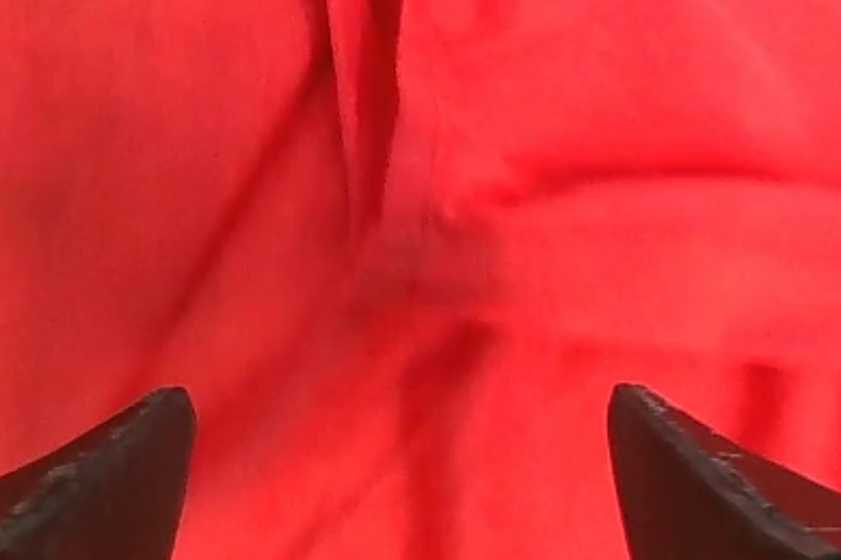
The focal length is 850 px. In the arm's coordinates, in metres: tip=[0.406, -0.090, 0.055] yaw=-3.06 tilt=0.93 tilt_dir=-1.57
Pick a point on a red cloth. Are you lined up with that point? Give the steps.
Red cloth: pixel (388, 117)
Going straight down, the gripper lands at: (381, 398)
Offset right in the picture ≈ 0.001 m
Offset up in the picture ≈ 0.060 m
Picture right, in the arm's axes = (cos(yaw), sin(yaw)) = (cos(-3.06), sin(-3.06)) = (-0.997, -0.082)
Picture up, in the arm's axes = (-sin(yaw), cos(yaw)) = (0.082, -0.997)
Move = offset right × picture right + offset up × picture up = 0.001 × (-0.997, -0.082) + 0.060 × (0.082, -0.997) = (0.004, -0.060) m
Goal = tip + move = (0.406, -0.090) + (0.004, -0.060) = (0.410, -0.150) m
Distance to move = √(0.004² + (-0.060)²) = 0.060 m
Lined up (within 0.02 m)? 0.060 ≥ 0.02, so no
